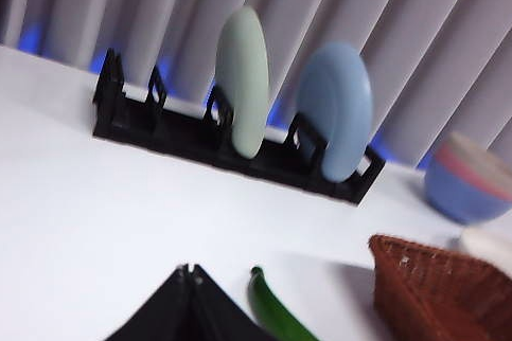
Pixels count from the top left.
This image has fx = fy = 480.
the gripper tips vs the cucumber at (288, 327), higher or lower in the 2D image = higher
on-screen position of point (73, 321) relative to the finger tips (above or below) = below
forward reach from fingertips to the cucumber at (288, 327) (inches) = 7.9
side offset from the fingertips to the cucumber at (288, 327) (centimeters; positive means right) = 7.8
